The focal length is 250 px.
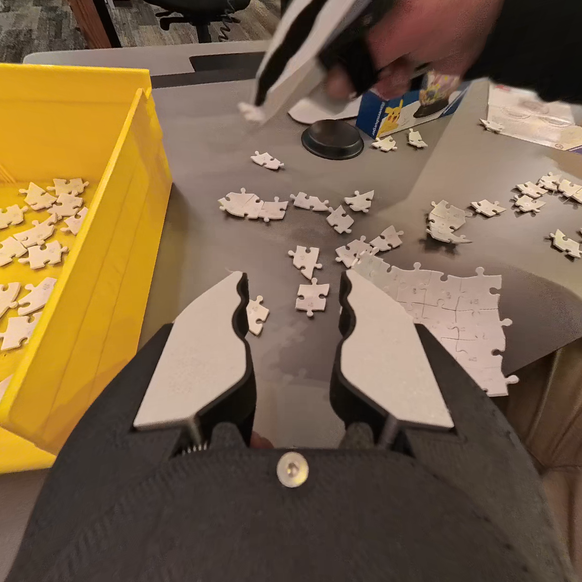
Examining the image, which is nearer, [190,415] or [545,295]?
[190,415]

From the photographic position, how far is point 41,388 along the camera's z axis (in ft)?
0.339

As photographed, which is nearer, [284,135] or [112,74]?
[112,74]

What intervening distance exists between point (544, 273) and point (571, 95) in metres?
0.157

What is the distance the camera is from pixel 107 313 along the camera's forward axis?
6.13 inches

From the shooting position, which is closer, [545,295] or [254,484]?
[254,484]

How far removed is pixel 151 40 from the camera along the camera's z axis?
7.421 ft

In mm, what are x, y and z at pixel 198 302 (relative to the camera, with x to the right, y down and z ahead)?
(-37, 5, 102)

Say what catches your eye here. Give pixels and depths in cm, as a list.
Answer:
- black stand [332,137]: 35.4 cm
- joined puzzle sheet [450,311]: 21.2 cm

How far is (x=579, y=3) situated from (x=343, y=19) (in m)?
0.144

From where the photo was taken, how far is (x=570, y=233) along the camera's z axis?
0.297 m

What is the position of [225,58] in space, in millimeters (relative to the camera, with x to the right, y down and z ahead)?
(-126, -451, 501)

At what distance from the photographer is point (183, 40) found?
2301mm

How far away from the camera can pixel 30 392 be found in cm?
9.8

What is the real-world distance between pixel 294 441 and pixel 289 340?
0.073m

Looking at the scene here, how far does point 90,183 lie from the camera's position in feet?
0.968

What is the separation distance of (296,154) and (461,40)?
204 millimetres

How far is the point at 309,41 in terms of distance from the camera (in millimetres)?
179
